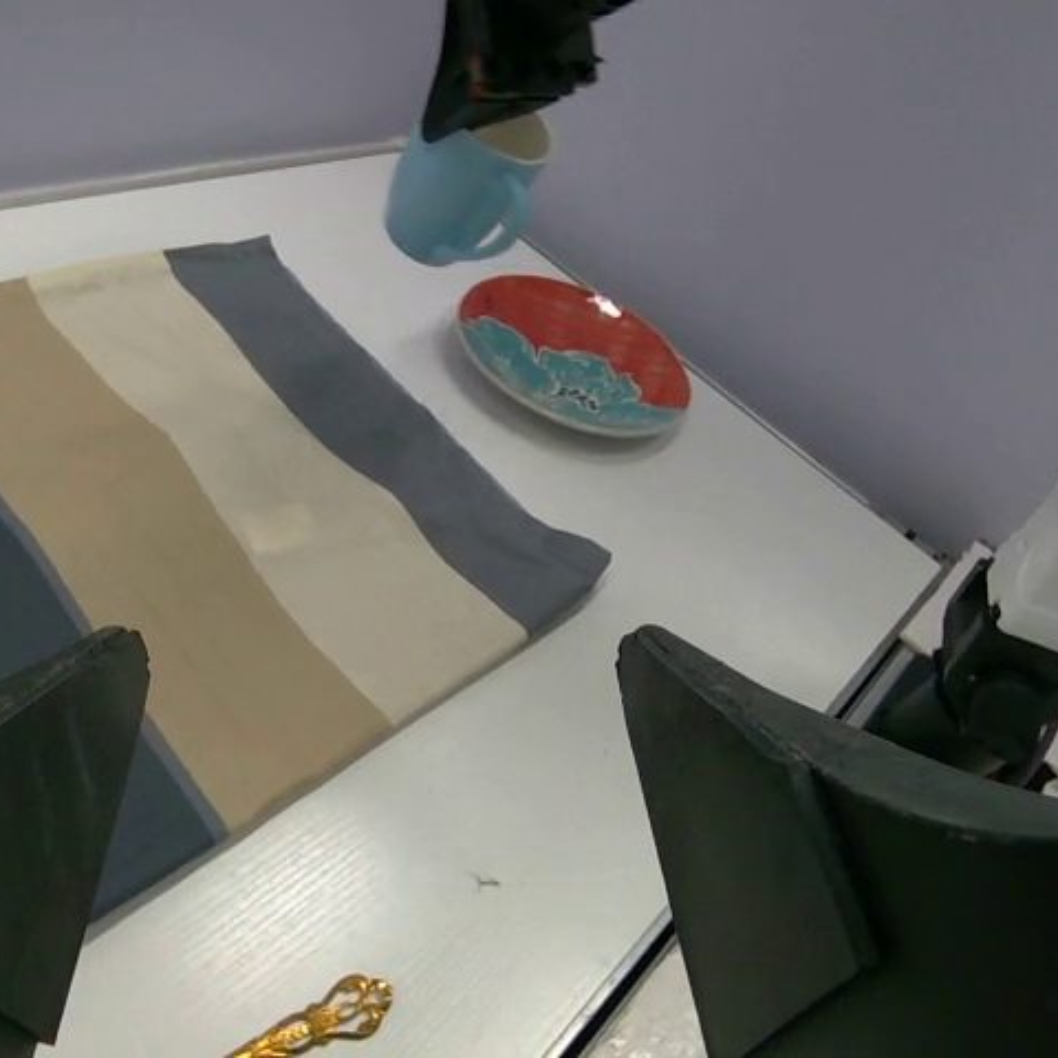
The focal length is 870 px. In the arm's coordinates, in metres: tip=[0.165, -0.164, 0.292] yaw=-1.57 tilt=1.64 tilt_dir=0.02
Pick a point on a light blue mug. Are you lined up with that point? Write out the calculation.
Light blue mug: pixel (461, 186)
Spot straight below the gripper: (216, 1039)
Error right in the picture ≈ 0.061 m
Error up in the picture ≈ 0.410 m
Picture right, in the arm's axes = (cos(yaw), sin(yaw)) = (cos(-1.57), sin(-1.57)) = (0.001, -1.000)
Picture up, in the arm's axes = (-sin(yaw), cos(yaw)) = (1.000, 0.001)
Move = error right × picture right + error up × picture up = 0.061 × (0.001, -1.000) + 0.410 × (1.000, 0.001) = (0.410, -0.061) m
Goal = tip + move = (0.165, -0.164) + (0.410, -0.061) = (0.575, -0.225) m
Length of the move = √(0.410² + (-0.061)²) = 0.415 m
Lined up (within 0.02 m)? 0.415 ≥ 0.02, so no
